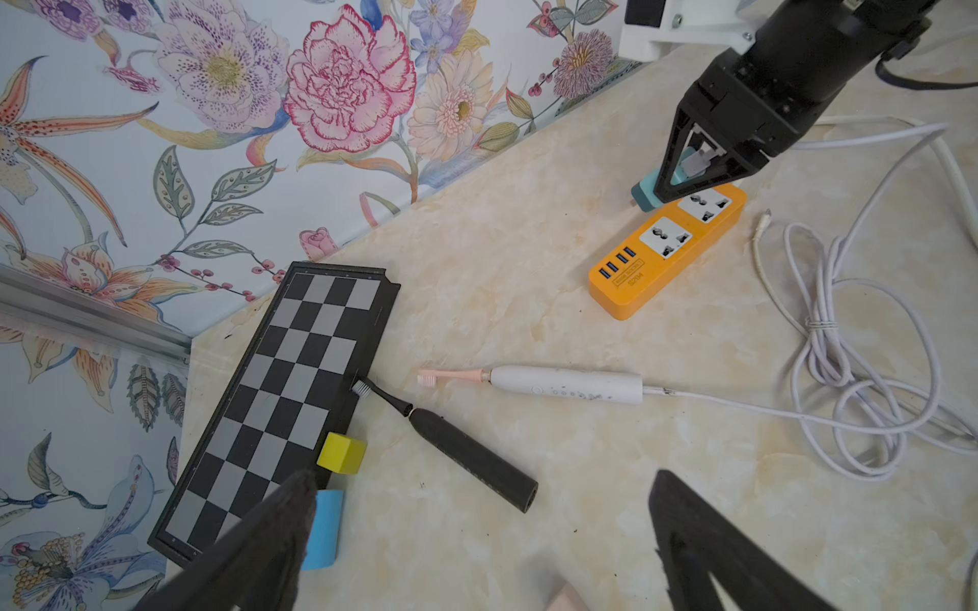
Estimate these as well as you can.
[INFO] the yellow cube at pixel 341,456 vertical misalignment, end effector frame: Down 188 millimeters
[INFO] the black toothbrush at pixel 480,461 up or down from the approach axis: Down
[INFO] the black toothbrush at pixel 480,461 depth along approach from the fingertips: 142 millimeters
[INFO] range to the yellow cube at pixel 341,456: 329 millimeters
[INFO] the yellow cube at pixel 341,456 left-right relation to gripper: Left
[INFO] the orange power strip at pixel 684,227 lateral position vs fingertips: Right 187 millimeters
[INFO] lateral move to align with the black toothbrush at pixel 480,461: Left 3 millimeters
